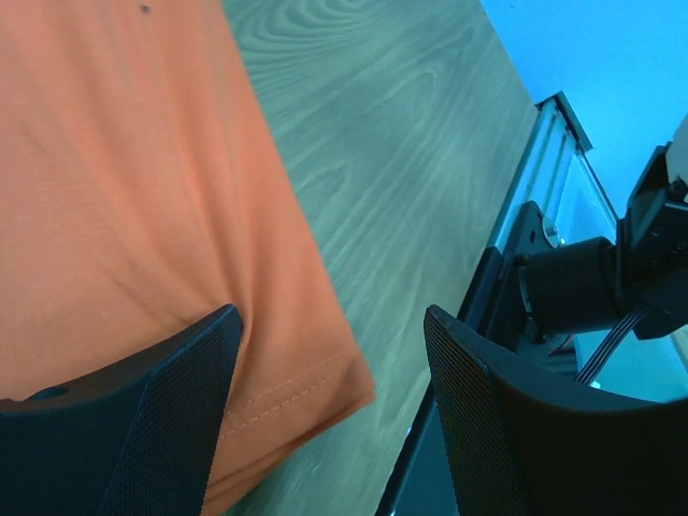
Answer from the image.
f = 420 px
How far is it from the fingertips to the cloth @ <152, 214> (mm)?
69
